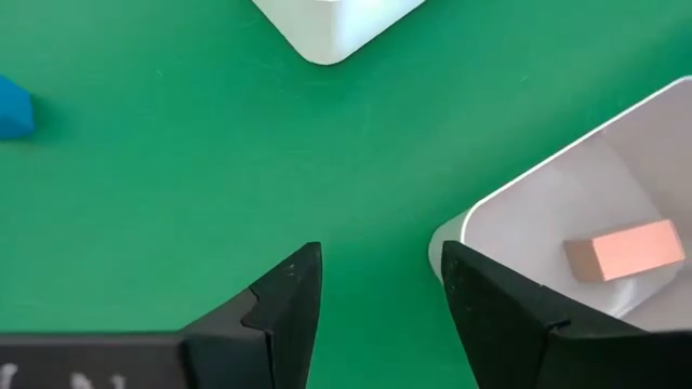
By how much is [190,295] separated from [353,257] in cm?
10.9

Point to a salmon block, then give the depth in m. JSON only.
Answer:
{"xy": [625, 251], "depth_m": 0.234}

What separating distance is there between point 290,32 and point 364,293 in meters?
0.195

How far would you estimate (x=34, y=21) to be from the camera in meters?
0.252

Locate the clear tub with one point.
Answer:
[606,162]

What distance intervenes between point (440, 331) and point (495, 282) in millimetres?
185

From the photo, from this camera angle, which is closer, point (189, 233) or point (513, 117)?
point (189, 233)

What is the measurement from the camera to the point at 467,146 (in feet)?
0.881

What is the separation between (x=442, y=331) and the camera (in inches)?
9.49

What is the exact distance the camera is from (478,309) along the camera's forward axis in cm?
8.2

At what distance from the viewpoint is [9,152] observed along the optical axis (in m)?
0.231

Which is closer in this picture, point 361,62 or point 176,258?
point 176,258

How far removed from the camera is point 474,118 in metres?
0.273

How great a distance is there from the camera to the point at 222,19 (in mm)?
267

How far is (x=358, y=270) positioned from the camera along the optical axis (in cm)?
24.2

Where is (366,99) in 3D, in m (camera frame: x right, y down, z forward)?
(0.013, -0.075, 0.266)

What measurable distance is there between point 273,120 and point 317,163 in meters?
0.046

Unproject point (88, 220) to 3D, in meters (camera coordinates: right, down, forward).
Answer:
(-0.171, 0.015, 0.227)
